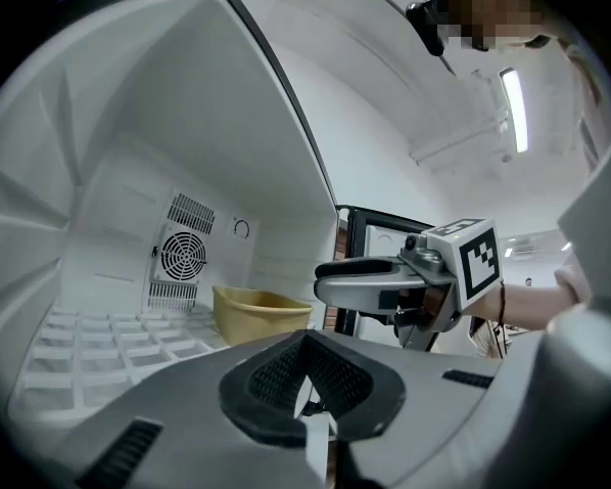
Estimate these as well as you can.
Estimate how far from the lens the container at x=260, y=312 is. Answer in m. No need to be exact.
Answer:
I'd estimate 0.14 meters.
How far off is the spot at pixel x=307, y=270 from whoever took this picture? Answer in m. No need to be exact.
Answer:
It's about 0.32 meters away.
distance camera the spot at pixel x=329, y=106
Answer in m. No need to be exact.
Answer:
0.92 meters or so.
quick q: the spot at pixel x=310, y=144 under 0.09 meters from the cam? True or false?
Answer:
false
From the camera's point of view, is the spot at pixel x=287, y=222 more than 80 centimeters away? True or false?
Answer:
false
